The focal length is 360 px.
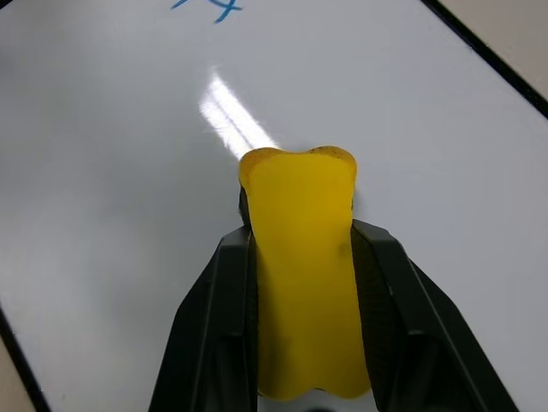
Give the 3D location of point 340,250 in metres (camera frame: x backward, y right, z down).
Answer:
(-0.093, 0.017, 0.012)

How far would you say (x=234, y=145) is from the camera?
0.136m

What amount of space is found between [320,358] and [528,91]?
5.03 inches

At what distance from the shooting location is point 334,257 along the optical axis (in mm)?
93

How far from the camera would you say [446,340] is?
0.062m

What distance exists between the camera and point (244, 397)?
0.219ft

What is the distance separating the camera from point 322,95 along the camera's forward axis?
0.458 feet

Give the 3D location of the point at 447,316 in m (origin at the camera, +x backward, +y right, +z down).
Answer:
(-0.066, 0.032, 0.020)

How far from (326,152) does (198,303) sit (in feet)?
0.194

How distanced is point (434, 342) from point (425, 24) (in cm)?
13.1

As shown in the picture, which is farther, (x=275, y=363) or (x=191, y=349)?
(x=275, y=363)

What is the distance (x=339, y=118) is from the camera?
13.7cm

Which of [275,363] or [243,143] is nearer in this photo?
[275,363]

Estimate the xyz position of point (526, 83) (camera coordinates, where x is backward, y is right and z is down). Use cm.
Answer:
(-13.6, 9.7, -4.7)

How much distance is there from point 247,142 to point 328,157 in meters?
0.045

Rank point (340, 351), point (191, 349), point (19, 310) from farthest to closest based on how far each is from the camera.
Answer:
point (19, 310) → point (340, 351) → point (191, 349)

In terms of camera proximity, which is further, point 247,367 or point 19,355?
point 19,355

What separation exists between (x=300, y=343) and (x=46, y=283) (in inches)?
3.69

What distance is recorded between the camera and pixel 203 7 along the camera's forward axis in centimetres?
15.0

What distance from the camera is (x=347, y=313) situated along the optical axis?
89mm

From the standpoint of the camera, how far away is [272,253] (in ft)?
0.297

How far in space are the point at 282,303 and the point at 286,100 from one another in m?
0.084

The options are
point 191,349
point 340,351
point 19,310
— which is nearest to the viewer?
point 191,349
